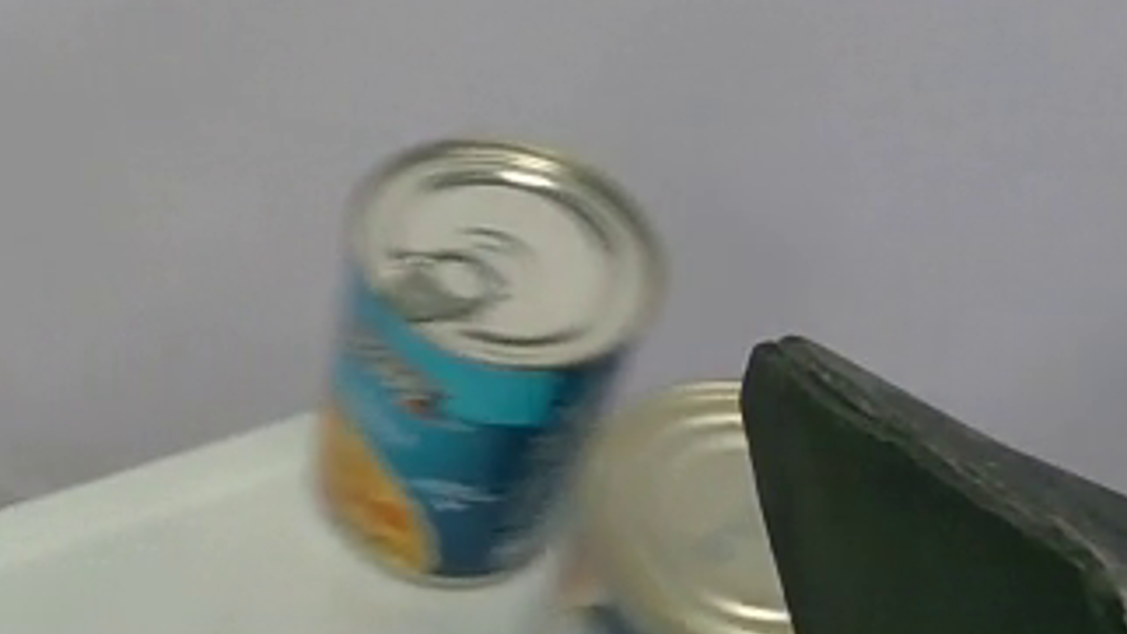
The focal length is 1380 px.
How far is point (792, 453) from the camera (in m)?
0.132
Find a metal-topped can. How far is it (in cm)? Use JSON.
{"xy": [502, 299], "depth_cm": 36.6}
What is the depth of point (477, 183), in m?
0.397
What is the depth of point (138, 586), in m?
0.407
